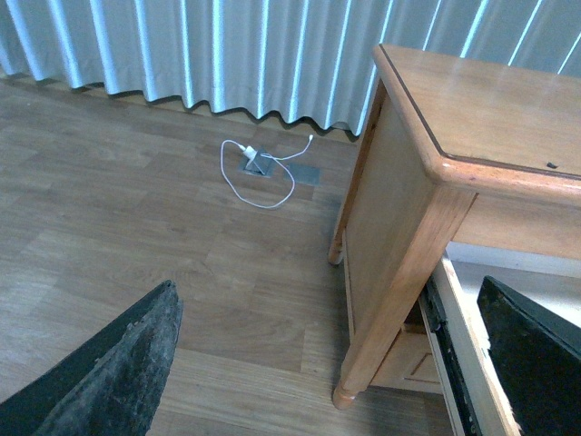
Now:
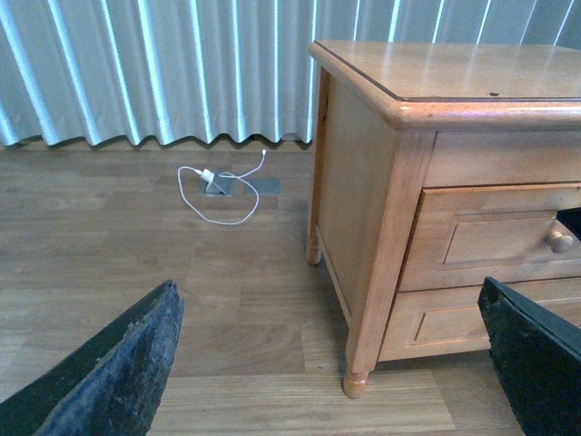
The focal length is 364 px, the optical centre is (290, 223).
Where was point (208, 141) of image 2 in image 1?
[258, 116]
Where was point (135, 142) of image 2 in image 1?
[188, 104]
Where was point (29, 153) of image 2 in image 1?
[91, 98]
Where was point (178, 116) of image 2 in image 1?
[233, 86]
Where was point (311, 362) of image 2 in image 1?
[308, 364]
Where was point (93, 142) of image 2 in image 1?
[150, 98]
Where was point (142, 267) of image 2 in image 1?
[170, 233]
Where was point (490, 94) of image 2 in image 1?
[547, 166]
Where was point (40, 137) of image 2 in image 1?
[102, 85]
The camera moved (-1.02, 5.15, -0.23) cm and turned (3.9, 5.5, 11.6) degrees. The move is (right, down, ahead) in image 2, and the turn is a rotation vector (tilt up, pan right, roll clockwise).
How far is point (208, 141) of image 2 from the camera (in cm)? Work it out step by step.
Same point in image 1: (258, 116)
Lens distortion: small
With the camera's turn undone = (258, 116) rotated by (-3.9, -5.5, -11.6) degrees = (205, 153)
Disparity in y = 153 - 141 = 12 px
Pixels from centre = 153 - 223 = -70 px
Depth = (focal length · move down - pixels from centre · move ahead) / disparity = (364 · 5.15 - (-70) · (-0.23)) / 12 = (1874.6 - 16.1) / 12 = 1858.5 / 12 = 154.9 cm
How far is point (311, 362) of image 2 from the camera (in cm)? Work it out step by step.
Same point in image 1: (308, 364)
Lens distortion: small
With the camera's turn undone = (308, 364) rotated by (-3.9, -5.5, -11.6) degrees = (305, 389)
Disparity in y = 389 - 362 = 27 px
Pixels from centre = 389 - 223 = 166 px
Depth = (focal length · move down - pixels from centre · move ahead) / disparity = (364 · 5.15 - 166 · (-0.23)) / 27 = (1874.6 - (-38.18)) / 27 = 1912.78 / 27 = 70.8 cm
